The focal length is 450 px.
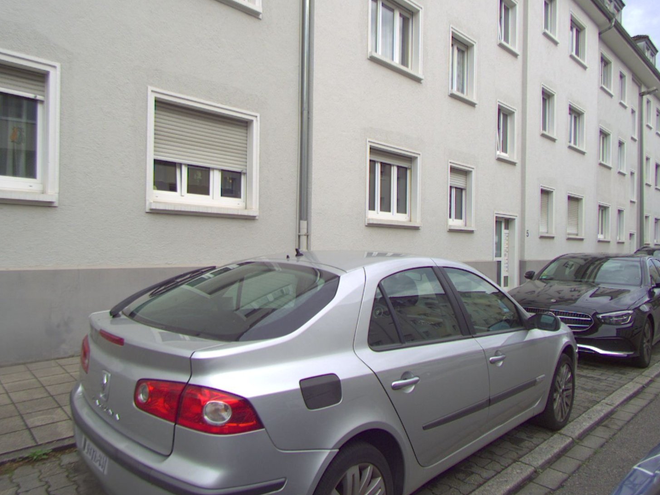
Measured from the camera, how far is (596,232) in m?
18.6

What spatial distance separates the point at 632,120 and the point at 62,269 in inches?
1026

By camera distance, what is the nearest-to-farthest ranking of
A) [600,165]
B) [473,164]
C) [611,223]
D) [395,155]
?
[395,155] → [473,164] → [600,165] → [611,223]

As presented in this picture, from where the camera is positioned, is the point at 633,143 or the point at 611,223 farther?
the point at 633,143

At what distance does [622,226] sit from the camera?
2291 centimetres

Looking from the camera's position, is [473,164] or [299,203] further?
[473,164]

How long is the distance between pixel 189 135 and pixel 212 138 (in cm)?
40

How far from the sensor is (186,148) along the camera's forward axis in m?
6.37

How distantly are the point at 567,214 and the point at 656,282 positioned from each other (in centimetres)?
1013

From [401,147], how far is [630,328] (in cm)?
505

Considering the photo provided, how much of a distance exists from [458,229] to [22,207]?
9.14 meters

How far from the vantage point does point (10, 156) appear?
194 inches

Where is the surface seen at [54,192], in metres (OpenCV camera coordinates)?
(-3.20, -0.62, 4.96)

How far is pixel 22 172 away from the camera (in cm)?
494

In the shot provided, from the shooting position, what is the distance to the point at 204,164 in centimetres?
657

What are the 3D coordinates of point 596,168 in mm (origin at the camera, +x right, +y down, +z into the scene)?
(10229, -2953, 18617)

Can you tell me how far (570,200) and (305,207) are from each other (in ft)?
41.2

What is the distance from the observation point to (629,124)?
22816 mm

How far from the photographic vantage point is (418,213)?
10.0m

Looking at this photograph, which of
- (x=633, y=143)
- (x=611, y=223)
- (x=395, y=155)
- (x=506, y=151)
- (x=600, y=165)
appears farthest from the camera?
(x=633, y=143)

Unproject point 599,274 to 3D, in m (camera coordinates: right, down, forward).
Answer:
(4.81, 0.46, 8.67)

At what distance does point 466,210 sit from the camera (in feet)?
38.9
